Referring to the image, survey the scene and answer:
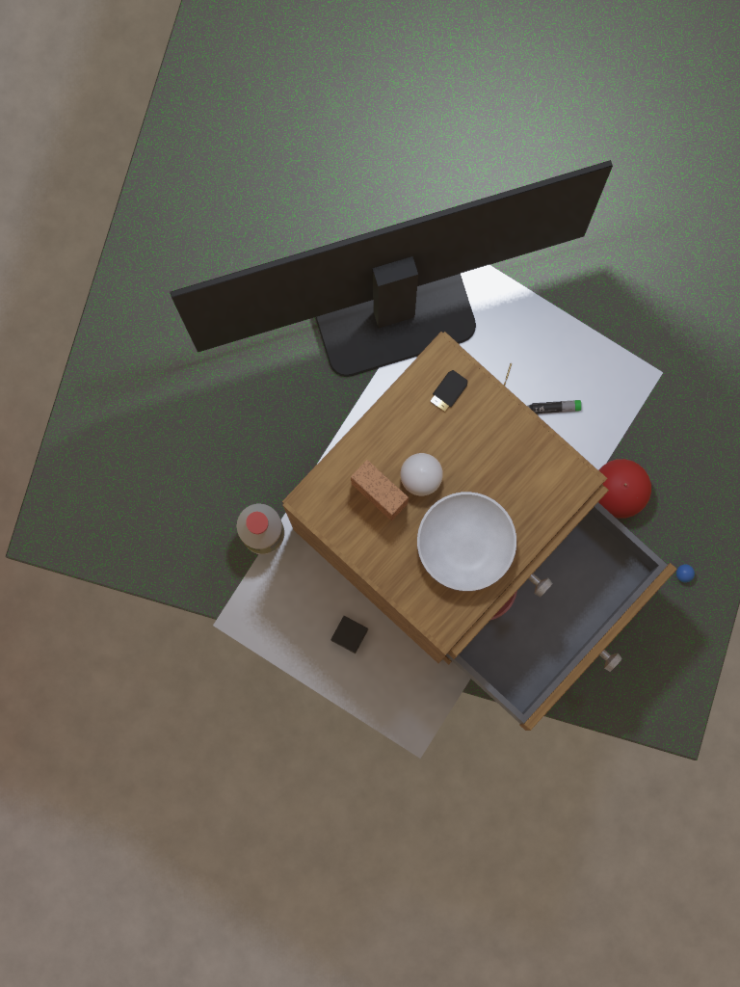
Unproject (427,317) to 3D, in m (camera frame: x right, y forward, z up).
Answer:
(0.083, 2.877, 0.254)

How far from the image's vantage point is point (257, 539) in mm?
2732

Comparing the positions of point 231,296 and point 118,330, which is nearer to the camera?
point 231,296

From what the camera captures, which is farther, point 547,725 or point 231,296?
point 547,725

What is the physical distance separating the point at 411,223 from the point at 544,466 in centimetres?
35.7

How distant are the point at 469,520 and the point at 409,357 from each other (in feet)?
1.357

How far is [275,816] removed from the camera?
3691 mm

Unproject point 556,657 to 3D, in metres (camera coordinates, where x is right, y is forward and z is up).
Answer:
(0.254, 2.717, -0.224)

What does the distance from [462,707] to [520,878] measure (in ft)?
1.082

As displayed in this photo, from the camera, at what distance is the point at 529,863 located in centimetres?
367.8

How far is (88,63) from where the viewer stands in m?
3.868

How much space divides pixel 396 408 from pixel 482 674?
40.7 centimetres

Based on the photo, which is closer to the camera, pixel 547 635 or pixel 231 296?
pixel 231 296

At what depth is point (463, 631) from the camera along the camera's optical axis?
2.523 metres

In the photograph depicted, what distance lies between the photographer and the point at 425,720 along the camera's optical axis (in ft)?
9.243

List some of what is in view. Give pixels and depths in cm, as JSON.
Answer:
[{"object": "bowl", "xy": [466, 541], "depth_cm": 253.3}, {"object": "monitor", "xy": [384, 273], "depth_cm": 261.0}]

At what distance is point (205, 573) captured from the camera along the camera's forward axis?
9.333ft

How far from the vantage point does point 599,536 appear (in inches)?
107.75
